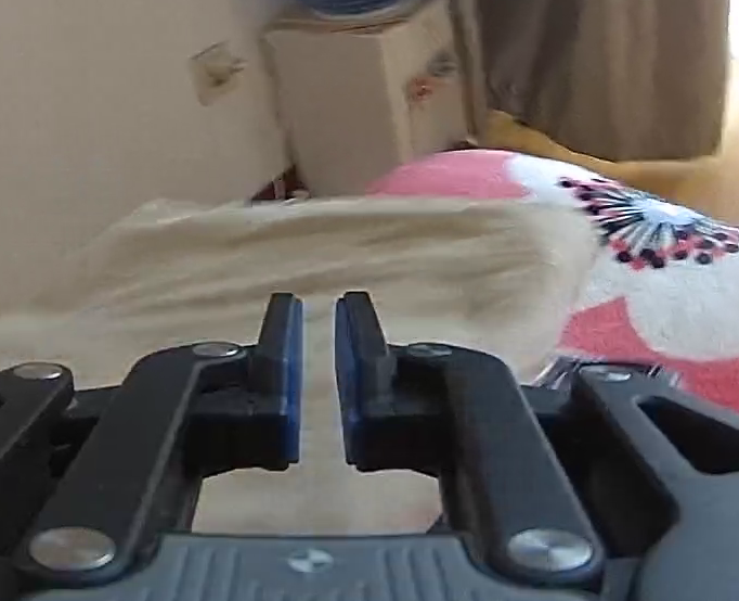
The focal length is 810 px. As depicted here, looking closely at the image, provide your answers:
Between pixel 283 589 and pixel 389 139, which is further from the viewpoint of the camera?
pixel 389 139

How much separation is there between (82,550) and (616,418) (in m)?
0.054

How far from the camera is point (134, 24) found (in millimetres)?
1124

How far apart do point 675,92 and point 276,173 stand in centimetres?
75.5

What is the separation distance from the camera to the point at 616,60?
1353mm

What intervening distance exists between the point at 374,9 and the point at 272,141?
320 mm

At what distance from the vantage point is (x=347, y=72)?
1335mm

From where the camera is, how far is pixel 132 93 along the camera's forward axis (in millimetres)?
1176

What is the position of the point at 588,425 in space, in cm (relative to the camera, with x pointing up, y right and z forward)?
(-1.5, 2.4, 8.8)

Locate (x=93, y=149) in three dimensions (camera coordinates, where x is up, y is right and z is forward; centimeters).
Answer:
(22.1, -41.8, 116.0)

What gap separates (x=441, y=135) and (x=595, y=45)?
0.323 meters

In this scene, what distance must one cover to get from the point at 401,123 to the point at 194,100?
0.352m

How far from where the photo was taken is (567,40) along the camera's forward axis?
4.688ft

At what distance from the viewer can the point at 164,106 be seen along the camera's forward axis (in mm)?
1238

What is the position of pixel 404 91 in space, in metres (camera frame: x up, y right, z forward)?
(0.352, 0.062, 1.336)

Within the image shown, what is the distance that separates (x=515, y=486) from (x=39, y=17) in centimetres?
110.1

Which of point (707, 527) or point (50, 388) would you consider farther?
point (50, 388)

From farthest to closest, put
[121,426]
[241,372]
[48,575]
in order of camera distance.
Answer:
[241,372], [121,426], [48,575]

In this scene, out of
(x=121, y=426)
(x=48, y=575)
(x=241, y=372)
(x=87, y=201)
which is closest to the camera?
(x=48, y=575)

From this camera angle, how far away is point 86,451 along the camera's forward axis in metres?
0.075

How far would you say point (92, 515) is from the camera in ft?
0.214

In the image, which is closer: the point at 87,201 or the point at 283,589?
the point at 283,589

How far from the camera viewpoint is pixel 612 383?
3.63 inches
